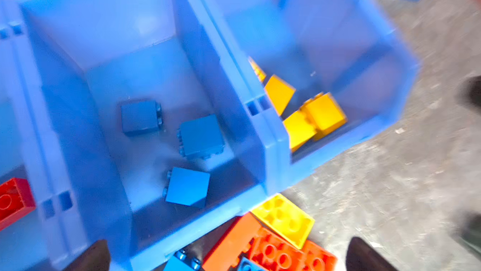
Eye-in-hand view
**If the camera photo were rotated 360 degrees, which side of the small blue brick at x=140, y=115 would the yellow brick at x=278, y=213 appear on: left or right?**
Right.

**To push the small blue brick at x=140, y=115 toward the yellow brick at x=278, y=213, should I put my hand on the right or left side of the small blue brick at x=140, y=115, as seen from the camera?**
Left.

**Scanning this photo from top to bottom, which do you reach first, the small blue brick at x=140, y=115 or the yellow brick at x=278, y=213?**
The small blue brick.

